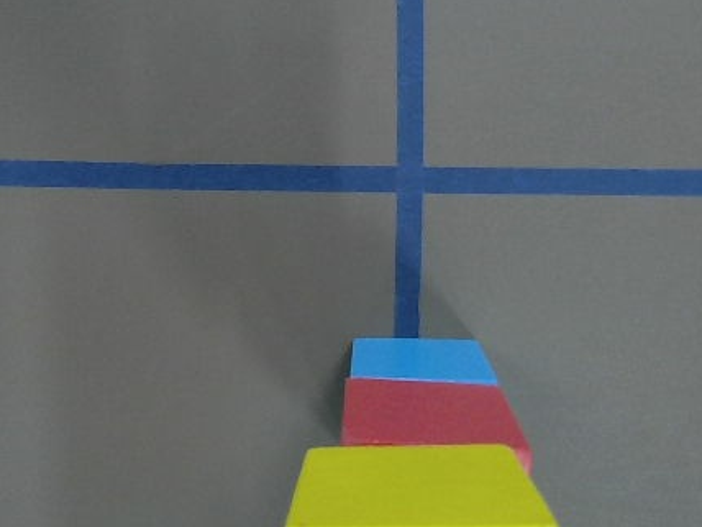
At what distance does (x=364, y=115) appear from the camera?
0.28 m

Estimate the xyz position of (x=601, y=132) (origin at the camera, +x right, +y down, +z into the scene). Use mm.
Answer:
(94, -49, 281)

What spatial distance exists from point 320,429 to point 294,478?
0.075ft

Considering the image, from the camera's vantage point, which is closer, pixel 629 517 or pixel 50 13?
pixel 50 13

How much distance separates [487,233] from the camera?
0.29 m

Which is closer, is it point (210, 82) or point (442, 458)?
point (442, 458)

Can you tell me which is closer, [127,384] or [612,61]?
[612,61]

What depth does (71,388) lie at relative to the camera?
0.30 m

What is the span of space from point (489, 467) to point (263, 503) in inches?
6.62

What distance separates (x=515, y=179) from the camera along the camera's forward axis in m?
0.28

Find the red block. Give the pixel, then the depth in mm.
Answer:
[432,416], 222 mm

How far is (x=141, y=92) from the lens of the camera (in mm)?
284

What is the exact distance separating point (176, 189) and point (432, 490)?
0.17m

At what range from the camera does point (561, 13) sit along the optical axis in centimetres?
27.5

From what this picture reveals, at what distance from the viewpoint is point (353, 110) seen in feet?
0.93

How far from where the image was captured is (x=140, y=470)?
0.31 metres

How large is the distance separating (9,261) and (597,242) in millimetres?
226

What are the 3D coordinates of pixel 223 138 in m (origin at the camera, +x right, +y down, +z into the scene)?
(-0.048, -0.047, 0.286)
